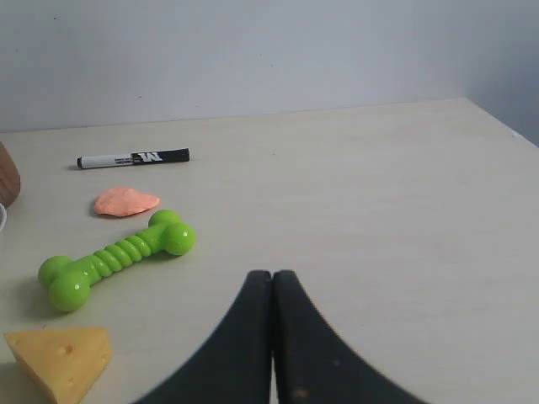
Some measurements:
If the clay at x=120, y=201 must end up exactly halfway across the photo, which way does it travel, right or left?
right

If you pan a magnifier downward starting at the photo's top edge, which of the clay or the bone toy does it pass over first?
the clay

